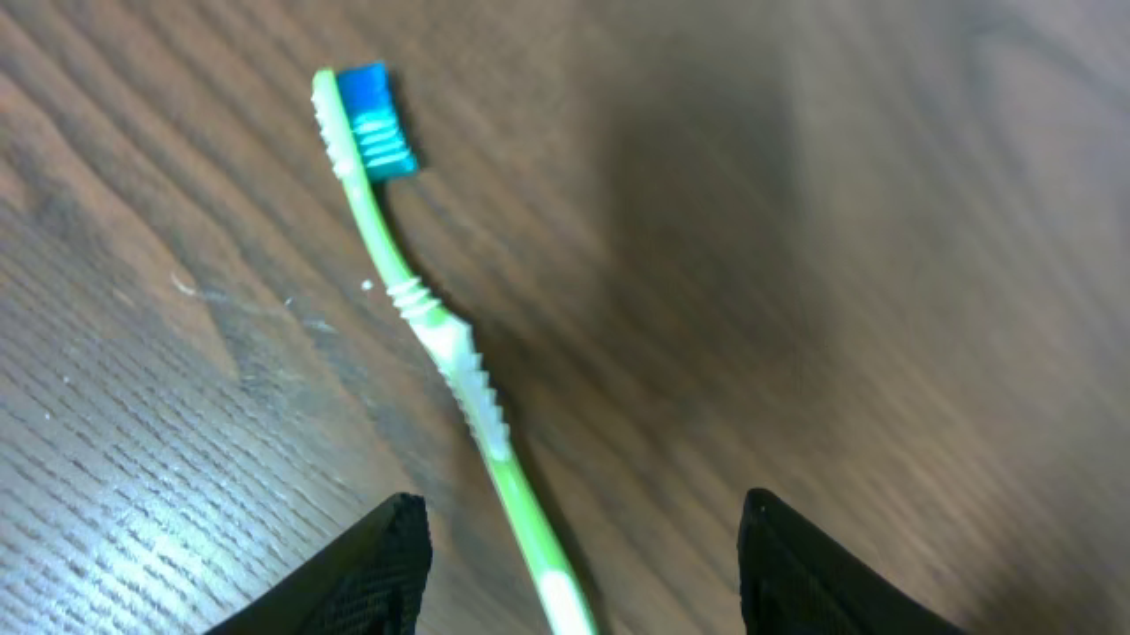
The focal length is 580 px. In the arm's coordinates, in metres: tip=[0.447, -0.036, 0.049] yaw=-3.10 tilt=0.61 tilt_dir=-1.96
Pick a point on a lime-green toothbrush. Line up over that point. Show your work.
Lime-green toothbrush: at (366, 143)
Where the gripper would land: (503, 465)
Offset right in the picture: about -0.037 m
Offset up in the picture: about 0.082 m
Picture right, in the arm's axes = (cos(yaw), sin(yaw)) = (cos(-3.10), sin(-3.10)) = (-0.999, -0.042)
Picture up, in the arm's axes = (-sin(yaw), cos(yaw)) = (0.042, -0.999)
Move = offset right * picture right + offset up * picture up = -0.037 * (-0.999, -0.042) + 0.082 * (0.042, -0.999) = (0.040, -0.080) m
Goal = tip + move = (0.447, -0.036) + (0.040, -0.080) = (0.487, -0.116) m
Length of the move = sqrt(0.040^2 + (-0.080)^2) = 0.089 m
Lined up to begin with (within 0.02 m)? 0.089 >= 0.02, so no
